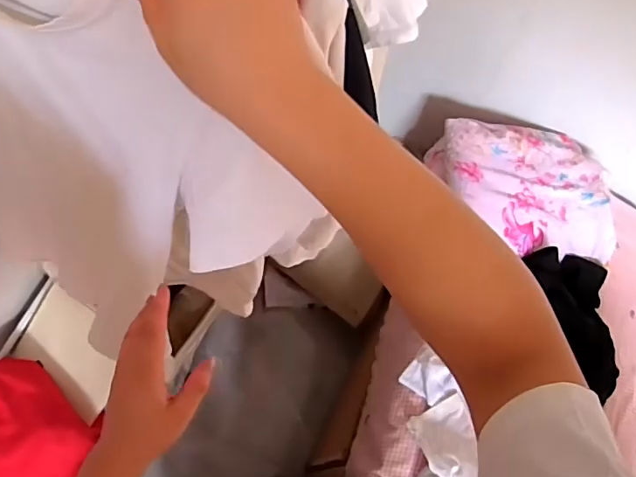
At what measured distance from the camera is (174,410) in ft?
1.272

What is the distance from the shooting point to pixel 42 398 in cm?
87.0

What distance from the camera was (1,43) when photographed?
0.343m

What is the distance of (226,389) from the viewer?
1.326 m

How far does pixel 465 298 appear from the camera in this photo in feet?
0.927

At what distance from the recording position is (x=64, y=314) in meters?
1.048

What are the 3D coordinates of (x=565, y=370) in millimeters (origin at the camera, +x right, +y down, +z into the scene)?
(155, 79, 293)

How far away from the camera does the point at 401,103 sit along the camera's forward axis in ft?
4.204

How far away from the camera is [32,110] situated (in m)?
0.392

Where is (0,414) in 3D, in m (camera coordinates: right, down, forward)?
(-0.534, 0.328, 0.789)

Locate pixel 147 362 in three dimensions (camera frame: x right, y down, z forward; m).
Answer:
(-0.127, 0.098, 0.391)

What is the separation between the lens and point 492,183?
102.6cm

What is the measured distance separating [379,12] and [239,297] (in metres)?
0.373
